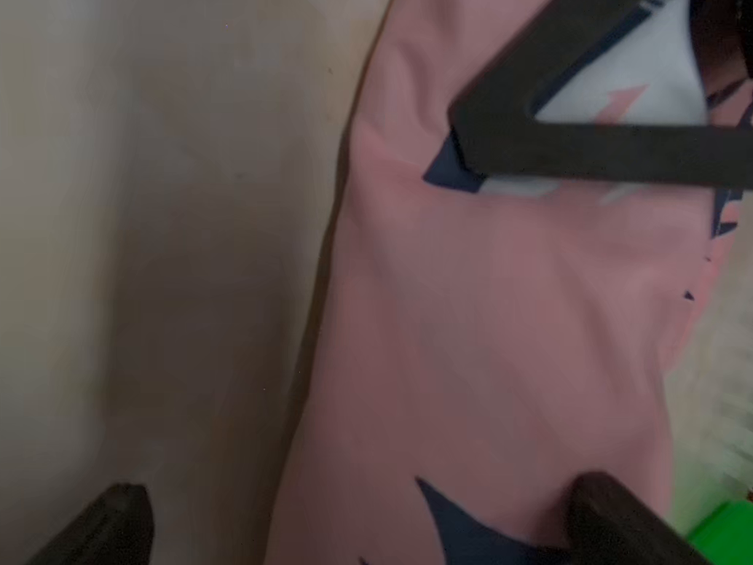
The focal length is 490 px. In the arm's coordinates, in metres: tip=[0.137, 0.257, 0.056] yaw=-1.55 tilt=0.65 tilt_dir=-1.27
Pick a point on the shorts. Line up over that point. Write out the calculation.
Shorts: at (483, 340)
Spot straight below the gripper: (305, 462)
Error right in the image ≈ 0.031 m
Error up in the image ≈ 0.028 m
Image right, in the arm's axes = (cos(yaw), sin(yaw)) = (cos(-1.55), sin(-1.55)) = (0.021, -1.000)
Image up, in the arm's axes = (-sin(yaw), cos(yaw)) = (1.000, 0.021)
Move = error right × image right + error up × image up = 0.031 × (0.021, -1.000) + 0.028 × (1.000, 0.021) = (0.029, -0.030) m
New position = tip + move = (0.137, 0.257) + (0.029, -0.030) = (0.166, 0.227) m
Distance to move = √(0.029² + (-0.030)²) = 0.042 m
Lined up already (within 0.02 m)? 0.042 ≥ 0.02, so no
